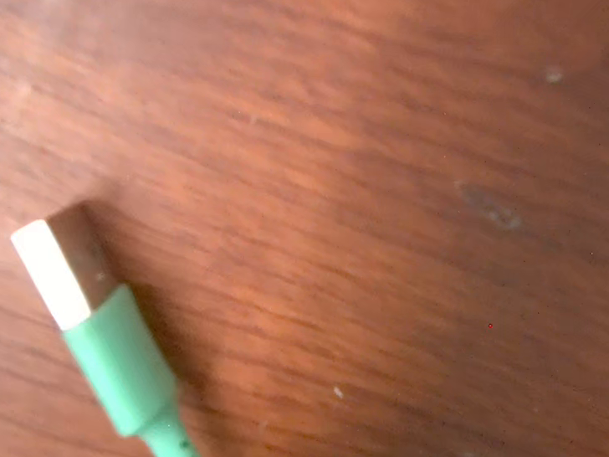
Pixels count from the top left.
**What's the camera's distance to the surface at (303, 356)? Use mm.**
That's 87 mm.

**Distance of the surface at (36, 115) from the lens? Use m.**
Maybe 0.076 m.

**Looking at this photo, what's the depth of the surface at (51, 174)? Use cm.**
Looks like 7.8 cm.

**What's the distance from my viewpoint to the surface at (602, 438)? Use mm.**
I'd say 95 mm.

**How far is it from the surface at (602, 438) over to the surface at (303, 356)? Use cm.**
Somewhere around 5.2 cm.

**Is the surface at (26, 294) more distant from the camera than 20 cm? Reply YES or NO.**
NO

